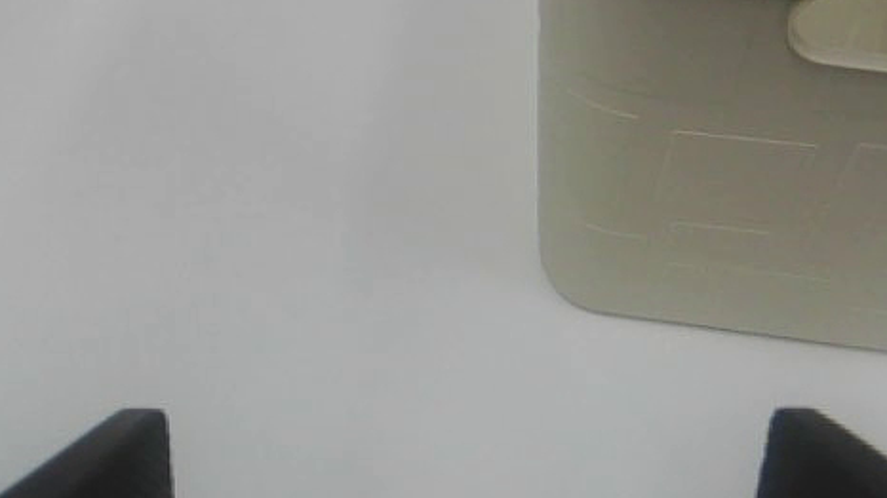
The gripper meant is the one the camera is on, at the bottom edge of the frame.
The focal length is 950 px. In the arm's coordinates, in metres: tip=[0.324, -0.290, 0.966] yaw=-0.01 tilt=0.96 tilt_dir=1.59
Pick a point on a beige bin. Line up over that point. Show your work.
Beige bin: pixel (750, 206)
Where the gripper would land: below the picture
Error right in the picture: about 0.101 m
Error up in the picture: about 0.152 m
Picture right, in the arm's axes = (cos(yaw), sin(yaw)) = (cos(-0.01), sin(-0.01)) = (1.000, -0.010)
Picture up, in the arm's axes = (-sin(yaw), cos(yaw)) = (0.010, 1.000)
Move = error right * picture right + error up * picture up = 0.101 * (1.000, -0.010) + 0.152 * (0.010, 1.000) = (0.103, 0.151) m
New position = tip + move = (0.324, -0.290) + (0.103, 0.151) = (0.427, -0.139) m
Length of the move = sqrt(0.103^2 + 0.151^2) = 0.183 m
Lined up to begin with (within 0.02 m)? 0.183 >= 0.02, so no
